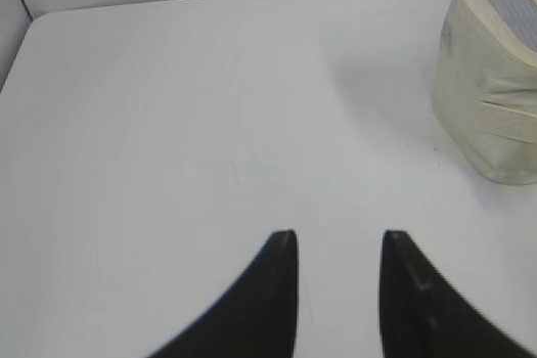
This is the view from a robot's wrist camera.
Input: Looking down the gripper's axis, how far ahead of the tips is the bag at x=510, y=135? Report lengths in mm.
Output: ~299 millimeters
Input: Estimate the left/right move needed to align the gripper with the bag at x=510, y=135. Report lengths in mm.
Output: Right 151 millimeters
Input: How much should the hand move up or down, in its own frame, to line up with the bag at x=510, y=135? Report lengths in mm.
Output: Down 84 millimeters
